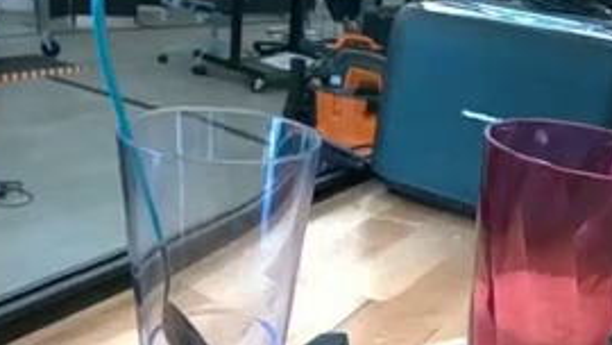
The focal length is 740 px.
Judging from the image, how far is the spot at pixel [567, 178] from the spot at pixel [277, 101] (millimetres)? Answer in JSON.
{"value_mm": 4091}

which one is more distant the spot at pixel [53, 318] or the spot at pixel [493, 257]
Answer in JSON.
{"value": "spot at pixel [53, 318]"}

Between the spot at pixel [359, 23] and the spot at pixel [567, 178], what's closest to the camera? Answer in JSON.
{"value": "spot at pixel [567, 178]"}

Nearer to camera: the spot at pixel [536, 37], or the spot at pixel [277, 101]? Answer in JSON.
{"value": "spot at pixel [536, 37]"}

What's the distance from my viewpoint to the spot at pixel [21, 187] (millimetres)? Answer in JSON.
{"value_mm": 2875}

